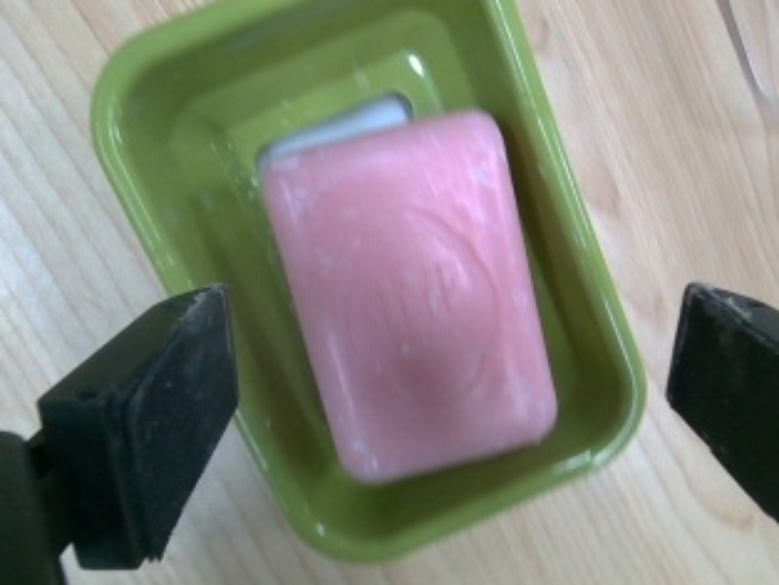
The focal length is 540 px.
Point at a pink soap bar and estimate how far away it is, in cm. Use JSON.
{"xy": [390, 204], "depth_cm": 10.9}
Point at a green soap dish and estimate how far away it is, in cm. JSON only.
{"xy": [254, 68], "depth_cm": 12.4}
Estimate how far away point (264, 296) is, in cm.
13.6
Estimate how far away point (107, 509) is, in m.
0.065
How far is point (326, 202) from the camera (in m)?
0.108
